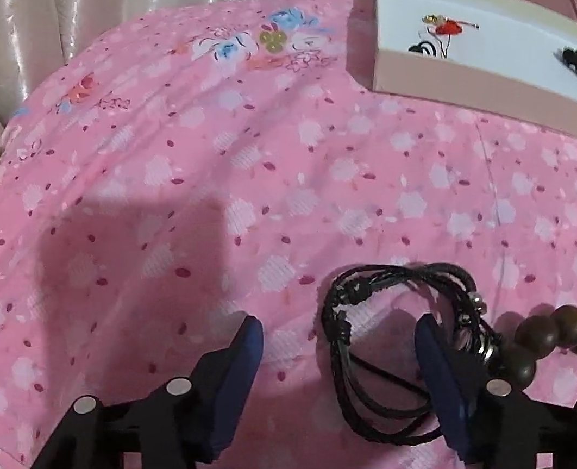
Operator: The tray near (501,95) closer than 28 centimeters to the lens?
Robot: Yes
